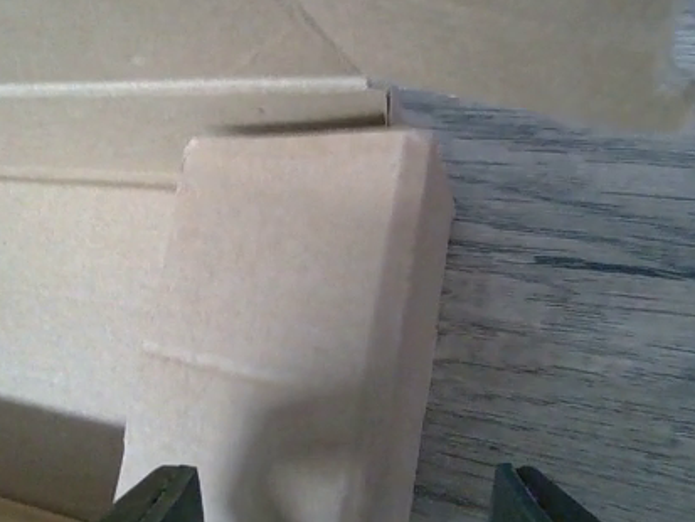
1. Please tell me the depth of the spot at pixel (207, 340) as seen from the camera.
0.117m.
2. dist the spot at pixel (153, 165) to the spot at pixel (667, 128)?
0.116m.
3. Estimate the real-world distance between the spot at pixel (226, 415) and the spot at pixel (36, 194).
0.118m.
4. camera to the spot at pixel (36, 194) distance pls
0.193m.
5. What's the camera depth reading for the spot at pixel (482, 113)?
0.150m.
6. Compute the norm of the vector from the spot at pixel (482, 113) to the spot at pixel (207, 340).
0.081m.
